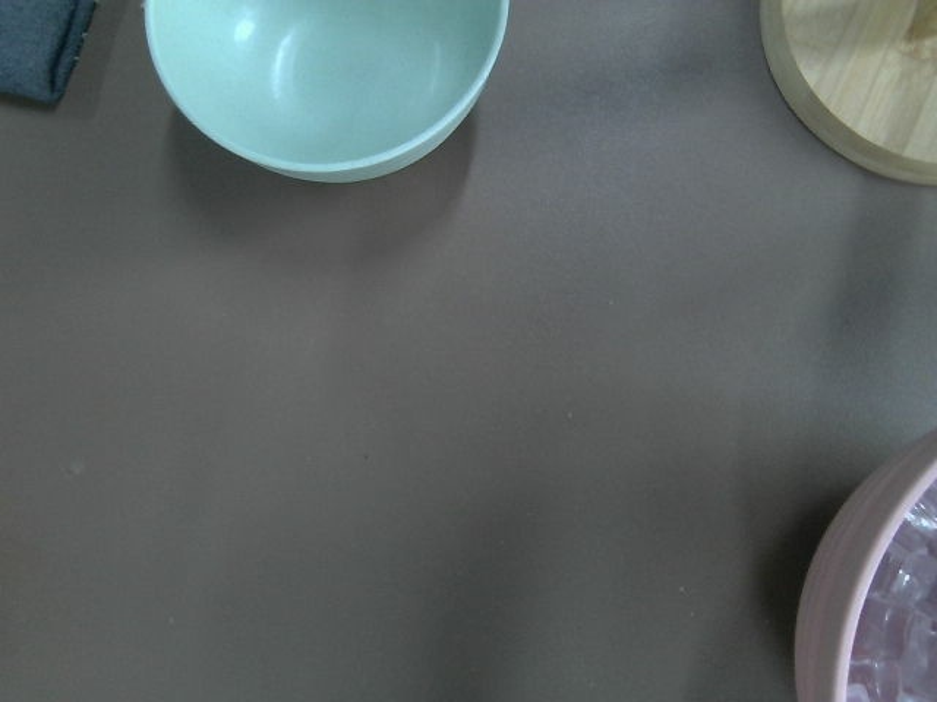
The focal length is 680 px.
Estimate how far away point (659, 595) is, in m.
0.28
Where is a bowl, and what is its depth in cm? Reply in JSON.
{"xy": [337, 91], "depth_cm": 30.0}
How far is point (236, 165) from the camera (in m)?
0.30
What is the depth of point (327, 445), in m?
0.29
